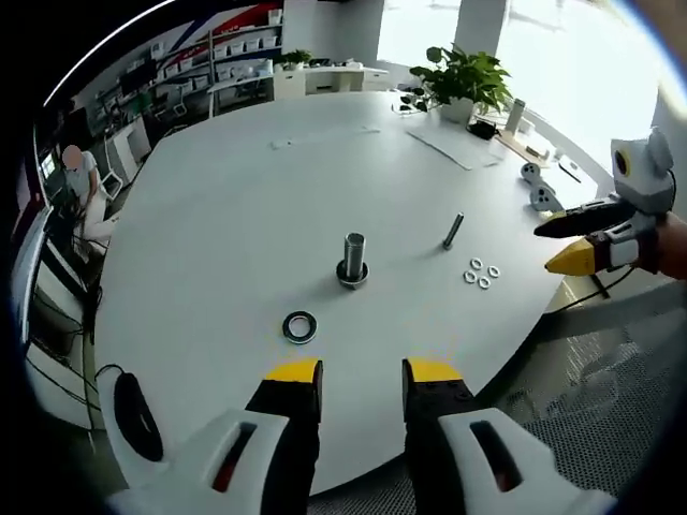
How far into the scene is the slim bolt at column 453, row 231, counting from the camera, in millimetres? Looks like 281 millimetres.
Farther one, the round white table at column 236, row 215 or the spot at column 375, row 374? That would be the round white table at column 236, row 215.
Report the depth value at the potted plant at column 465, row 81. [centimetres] Depth: 57.0 centimetres.
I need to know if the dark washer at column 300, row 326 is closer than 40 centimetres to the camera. yes
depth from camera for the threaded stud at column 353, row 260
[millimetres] Roughly 225 millimetres from the viewpoint.
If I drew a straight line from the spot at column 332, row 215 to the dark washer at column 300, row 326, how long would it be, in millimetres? Estimated: 174 millimetres.
